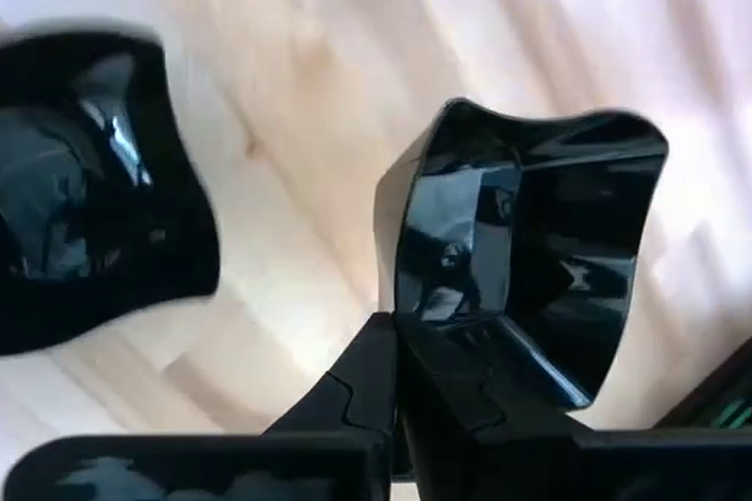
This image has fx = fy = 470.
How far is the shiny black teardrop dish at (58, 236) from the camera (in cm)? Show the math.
Actual size ≈ 9.2 cm
Edges: (7, 42), (78, 333)
Size in the image = √((78 − 7)² + (333 − 42)²) = 300 px
Distance = focal length × actual size / size in the image = 470 × 9.2 / 300 = 14.4 cm
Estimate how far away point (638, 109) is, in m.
0.24
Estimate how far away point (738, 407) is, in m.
0.28
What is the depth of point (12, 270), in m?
0.15
